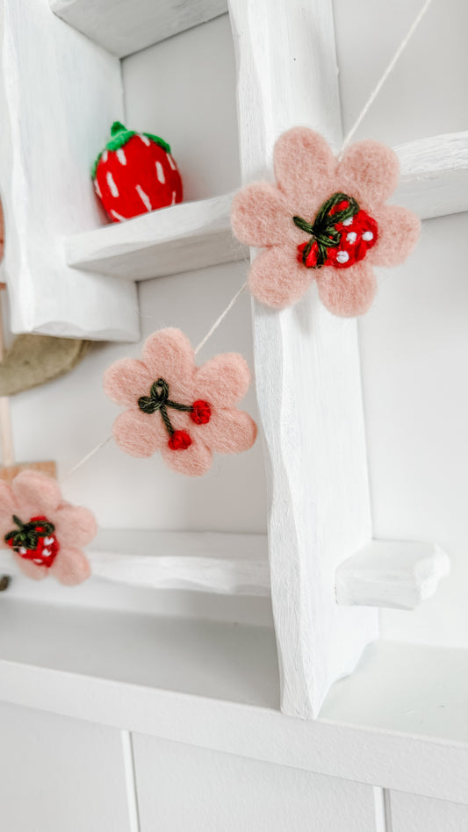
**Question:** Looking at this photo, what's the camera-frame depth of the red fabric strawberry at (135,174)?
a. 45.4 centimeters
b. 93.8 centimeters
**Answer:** a. 45.4 centimeters

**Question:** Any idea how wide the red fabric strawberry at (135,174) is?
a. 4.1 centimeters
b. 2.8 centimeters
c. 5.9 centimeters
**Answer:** a. 4.1 centimeters

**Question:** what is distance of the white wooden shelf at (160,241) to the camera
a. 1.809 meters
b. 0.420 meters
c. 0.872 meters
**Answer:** b. 0.420 meters

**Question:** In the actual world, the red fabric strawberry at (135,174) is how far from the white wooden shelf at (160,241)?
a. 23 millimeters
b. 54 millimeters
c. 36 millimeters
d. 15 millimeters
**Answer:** b. 54 millimeters

